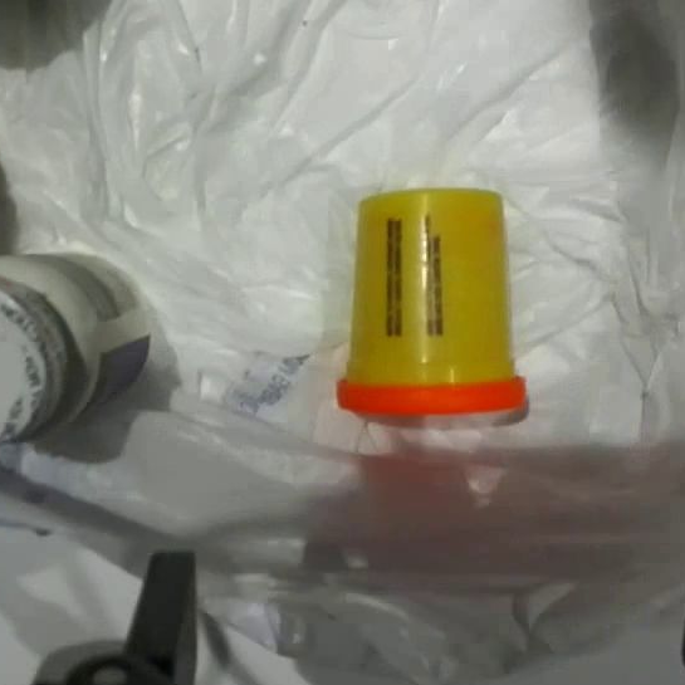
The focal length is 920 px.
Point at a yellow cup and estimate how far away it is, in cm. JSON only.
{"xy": [432, 347], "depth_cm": 22.9}
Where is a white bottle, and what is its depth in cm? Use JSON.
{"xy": [19, 334], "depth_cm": 20.2}
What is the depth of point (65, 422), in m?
0.221
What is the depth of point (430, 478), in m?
0.268
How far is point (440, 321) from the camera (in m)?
0.229
